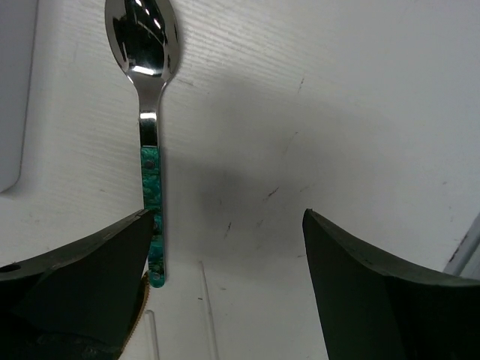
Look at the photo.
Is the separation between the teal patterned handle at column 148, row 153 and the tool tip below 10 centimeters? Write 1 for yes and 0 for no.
1

